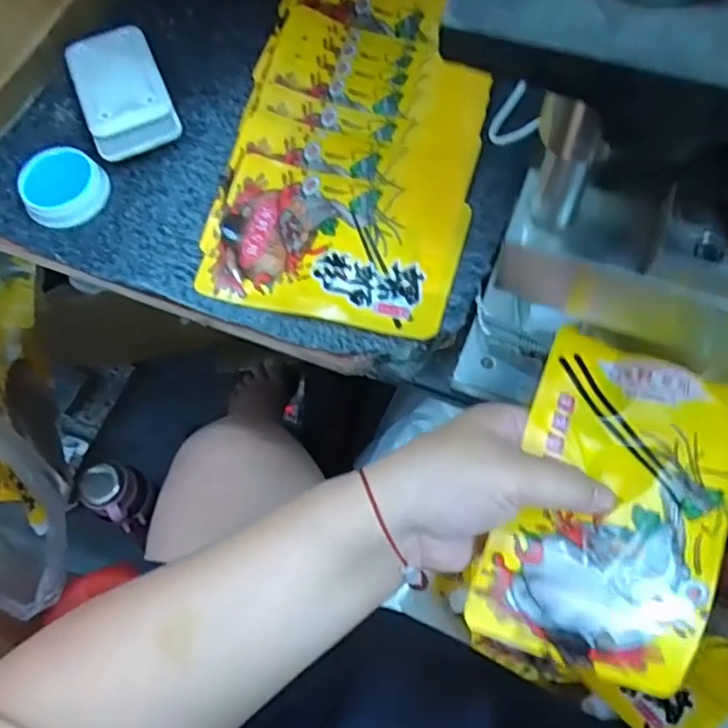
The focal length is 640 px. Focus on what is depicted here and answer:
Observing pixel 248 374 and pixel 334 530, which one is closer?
pixel 334 530

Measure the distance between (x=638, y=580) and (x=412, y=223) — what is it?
270 mm

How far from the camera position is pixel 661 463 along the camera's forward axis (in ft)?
1.11

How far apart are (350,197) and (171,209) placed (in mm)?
135

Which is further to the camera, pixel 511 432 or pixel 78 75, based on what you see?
pixel 78 75

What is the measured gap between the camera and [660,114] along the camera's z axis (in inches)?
6.50

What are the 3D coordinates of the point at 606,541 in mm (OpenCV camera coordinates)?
(125, 91, 329)

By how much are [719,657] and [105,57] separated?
2.207 ft

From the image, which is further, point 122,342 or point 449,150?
point 122,342

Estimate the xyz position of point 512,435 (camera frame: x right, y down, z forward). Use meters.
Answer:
(0.080, 0.038, 0.344)

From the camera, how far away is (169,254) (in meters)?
0.46

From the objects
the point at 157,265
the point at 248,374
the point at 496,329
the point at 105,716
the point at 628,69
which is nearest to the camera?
the point at 628,69

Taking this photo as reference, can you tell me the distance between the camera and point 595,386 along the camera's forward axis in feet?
1.18

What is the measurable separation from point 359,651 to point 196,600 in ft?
0.54

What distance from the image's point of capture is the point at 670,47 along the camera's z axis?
0.16m

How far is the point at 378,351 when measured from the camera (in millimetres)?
428

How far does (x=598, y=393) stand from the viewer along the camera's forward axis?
357 mm

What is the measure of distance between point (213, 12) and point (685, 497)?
526 mm

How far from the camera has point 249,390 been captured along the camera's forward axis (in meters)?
1.03

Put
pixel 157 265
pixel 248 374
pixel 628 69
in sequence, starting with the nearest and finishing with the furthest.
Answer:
pixel 628 69, pixel 157 265, pixel 248 374

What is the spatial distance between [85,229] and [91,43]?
0.549ft

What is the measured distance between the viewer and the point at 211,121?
50.9 cm

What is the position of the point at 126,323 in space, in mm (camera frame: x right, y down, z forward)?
(-413, -71, 1112)
